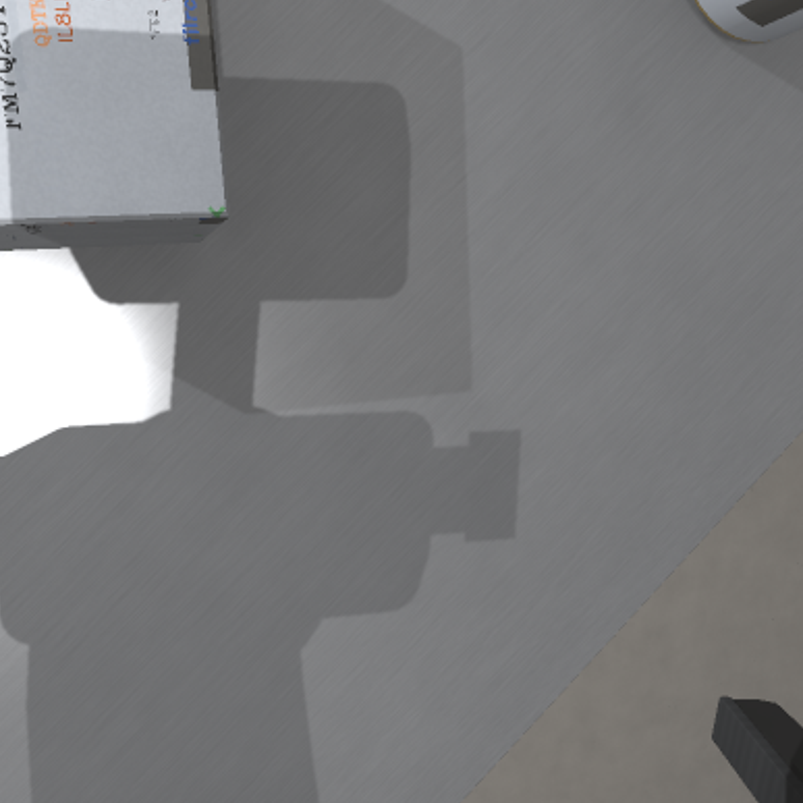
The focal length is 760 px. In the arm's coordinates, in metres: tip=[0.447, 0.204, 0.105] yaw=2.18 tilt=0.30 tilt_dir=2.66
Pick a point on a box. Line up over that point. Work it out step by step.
Box: at (36, 102)
Where the gripper would land: (203, 488)
Gap right in the image ≈ -0.032 m
Gap up in the image ≈ 0.078 m
Image right, in the arm's axes = (cos(yaw), sin(yaw)) = (cos(2.18), sin(2.18)) = (-0.572, 0.820)
Image up, in the arm's axes = (-sin(yaw), cos(yaw)) = (-0.820, -0.572)
Move = gap right × image right + gap up × image up = -0.032 × (-0.572, 0.820) + 0.078 × (-0.820, -0.572) = (-0.046, -0.071) m
Target = tip + move = (0.447, 0.204) + (-0.046, -0.071) = (0.401, 0.133) m
Distance to move = √((-0.046)² + (-0.071)²) = 0.085 m
Lined up already (within 0.02 m)? 0.085 ≥ 0.02, so no
